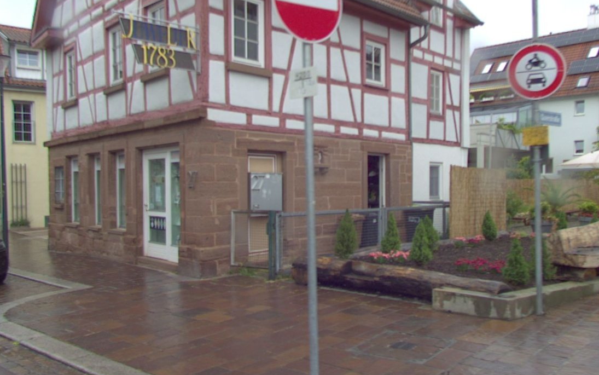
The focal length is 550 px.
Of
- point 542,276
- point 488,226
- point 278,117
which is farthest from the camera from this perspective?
point 488,226

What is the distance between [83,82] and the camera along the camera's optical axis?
44.4 ft

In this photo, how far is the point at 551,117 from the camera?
41386mm

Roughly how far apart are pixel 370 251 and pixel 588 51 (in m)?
4.89

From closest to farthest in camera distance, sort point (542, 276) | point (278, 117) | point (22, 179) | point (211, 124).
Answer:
1. point (542, 276)
2. point (211, 124)
3. point (278, 117)
4. point (22, 179)

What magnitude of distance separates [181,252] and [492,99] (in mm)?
39626

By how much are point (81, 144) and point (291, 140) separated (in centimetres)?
608

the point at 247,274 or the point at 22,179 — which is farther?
the point at 22,179

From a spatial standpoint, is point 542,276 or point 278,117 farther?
point 278,117

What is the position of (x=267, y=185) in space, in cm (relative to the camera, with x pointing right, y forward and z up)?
(-61, 1043, 3)

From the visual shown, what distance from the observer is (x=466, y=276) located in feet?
23.3

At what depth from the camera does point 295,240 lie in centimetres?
1087

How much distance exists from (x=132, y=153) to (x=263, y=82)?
10.5 ft

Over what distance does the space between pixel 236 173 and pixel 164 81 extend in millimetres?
2261

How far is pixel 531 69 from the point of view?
605 cm

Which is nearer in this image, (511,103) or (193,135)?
(193,135)

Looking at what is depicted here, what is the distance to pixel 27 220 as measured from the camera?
972 inches

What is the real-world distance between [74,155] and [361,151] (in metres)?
7.41

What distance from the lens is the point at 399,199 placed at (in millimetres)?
13446

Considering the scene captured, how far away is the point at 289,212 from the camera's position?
9114mm

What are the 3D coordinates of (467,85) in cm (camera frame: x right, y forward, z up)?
(565, 1845, 332)

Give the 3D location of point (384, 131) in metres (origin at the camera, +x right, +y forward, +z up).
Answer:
(2.02, 13.11, 1.30)

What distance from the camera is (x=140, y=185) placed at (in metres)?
11.4
